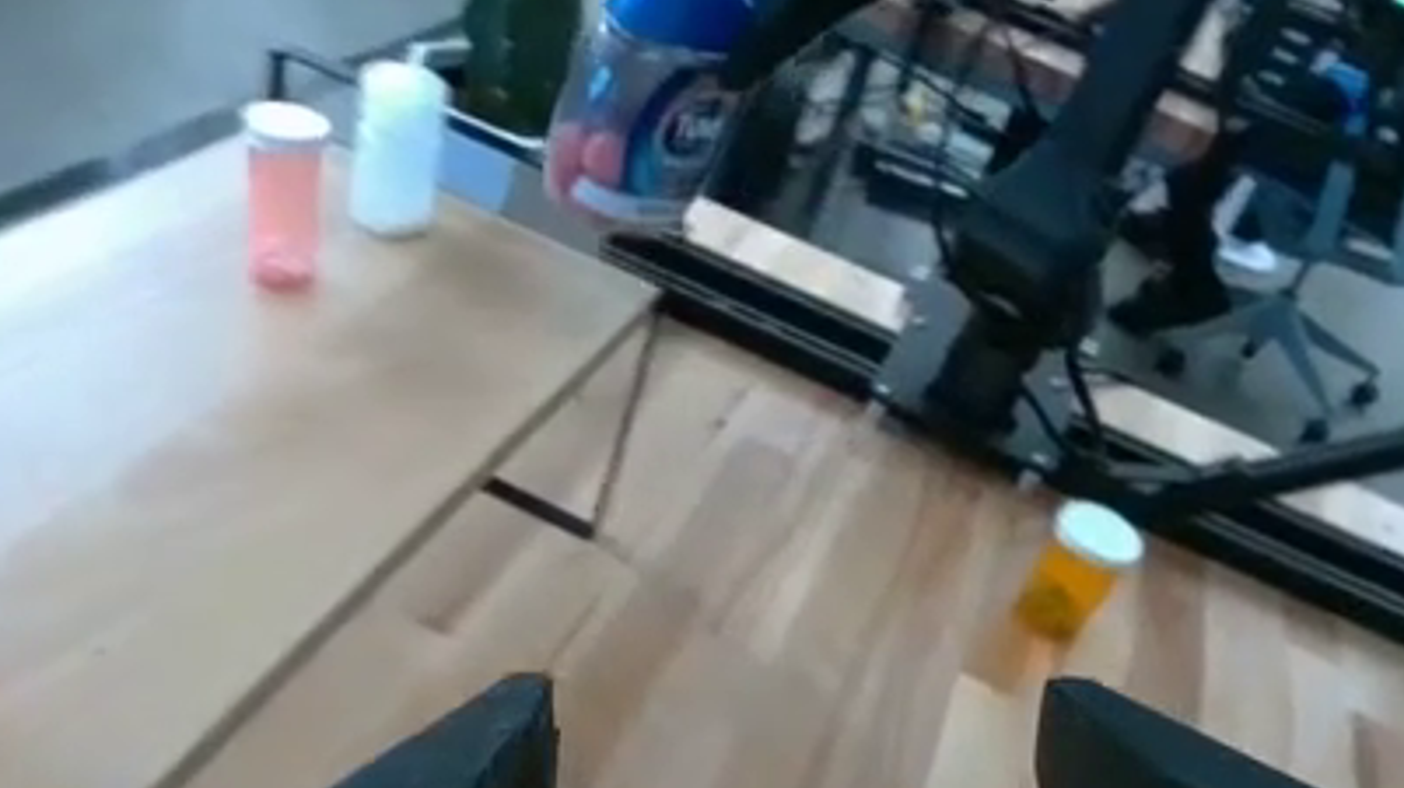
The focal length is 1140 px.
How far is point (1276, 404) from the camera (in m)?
2.637
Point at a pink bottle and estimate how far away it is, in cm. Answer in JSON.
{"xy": [285, 134], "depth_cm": 38.8}
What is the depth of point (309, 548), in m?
0.332
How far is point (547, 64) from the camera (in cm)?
61.6
